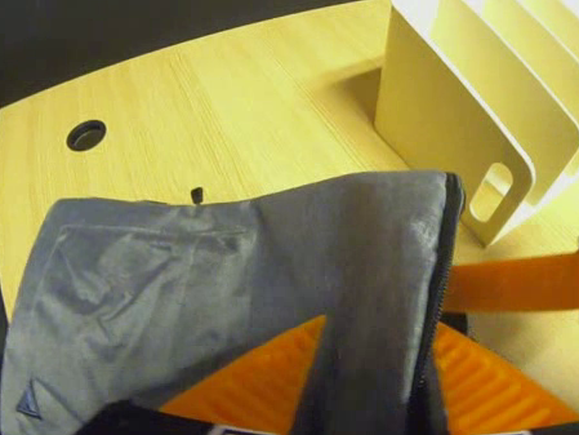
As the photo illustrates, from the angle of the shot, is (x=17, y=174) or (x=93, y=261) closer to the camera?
(x=93, y=261)

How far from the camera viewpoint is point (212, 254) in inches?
13.06

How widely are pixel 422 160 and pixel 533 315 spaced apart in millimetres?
215

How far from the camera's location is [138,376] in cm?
27.8

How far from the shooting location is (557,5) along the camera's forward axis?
0.36 metres

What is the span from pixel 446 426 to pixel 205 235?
0.29 meters

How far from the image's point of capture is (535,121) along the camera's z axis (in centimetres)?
32.8

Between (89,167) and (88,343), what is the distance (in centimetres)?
24.7

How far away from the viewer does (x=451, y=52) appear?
15.11 inches

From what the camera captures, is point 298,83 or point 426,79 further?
point 298,83

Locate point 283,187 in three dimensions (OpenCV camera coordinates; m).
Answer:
(-0.007, -0.034, 0.426)

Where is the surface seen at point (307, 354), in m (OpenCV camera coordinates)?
(0.004, 0.044, 0.112)

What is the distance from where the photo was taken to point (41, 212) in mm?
412

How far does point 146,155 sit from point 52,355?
273mm

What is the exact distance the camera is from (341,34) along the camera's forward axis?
0.59m

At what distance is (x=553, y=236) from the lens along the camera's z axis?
380 mm

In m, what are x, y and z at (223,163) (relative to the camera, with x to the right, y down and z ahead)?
(-0.073, -0.065, 0.446)

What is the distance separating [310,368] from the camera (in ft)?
0.34

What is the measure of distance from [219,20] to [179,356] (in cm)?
53.5

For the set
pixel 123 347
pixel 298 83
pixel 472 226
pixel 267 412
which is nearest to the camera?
pixel 267 412

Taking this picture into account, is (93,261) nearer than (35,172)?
Yes

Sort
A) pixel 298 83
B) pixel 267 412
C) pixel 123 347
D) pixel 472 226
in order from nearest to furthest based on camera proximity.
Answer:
pixel 267 412 < pixel 123 347 < pixel 472 226 < pixel 298 83

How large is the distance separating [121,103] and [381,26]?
17.13 inches
